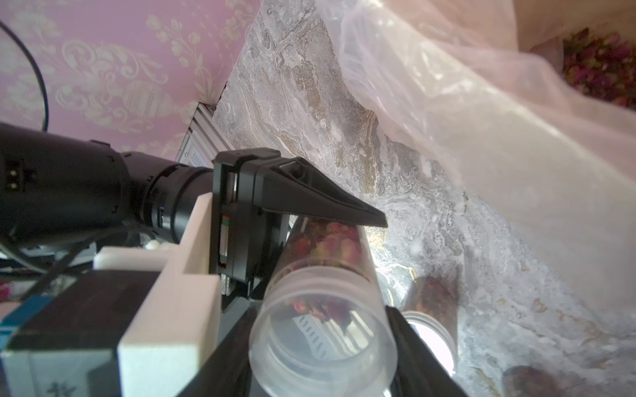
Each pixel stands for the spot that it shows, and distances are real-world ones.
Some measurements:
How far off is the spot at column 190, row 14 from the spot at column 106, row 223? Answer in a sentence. From the spot at column 106, row 223 to the spot at column 190, row 14 it is 502 mm.
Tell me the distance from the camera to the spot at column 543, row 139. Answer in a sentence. The estimated depth of the spot at column 543, row 139 from the camera is 62 mm.
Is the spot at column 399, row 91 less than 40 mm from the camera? no
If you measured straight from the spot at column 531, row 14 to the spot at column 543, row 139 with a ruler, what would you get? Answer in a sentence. The vector from the spot at column 531, row 14 to the spot at column 543, row 139 has a length of 266 mm.
